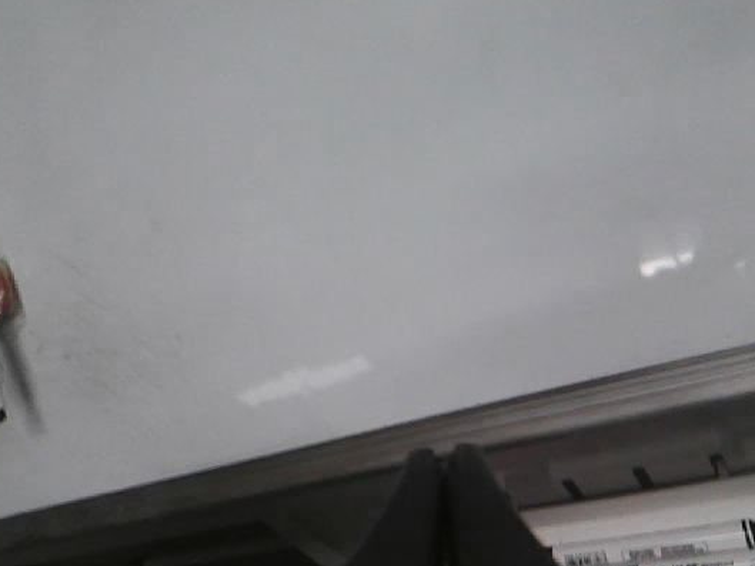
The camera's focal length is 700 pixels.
[request] Is the marker at pixel (732, 535) at a distance of less than 46 centimeters from the tips of the gripper fingers?
[reply] yes
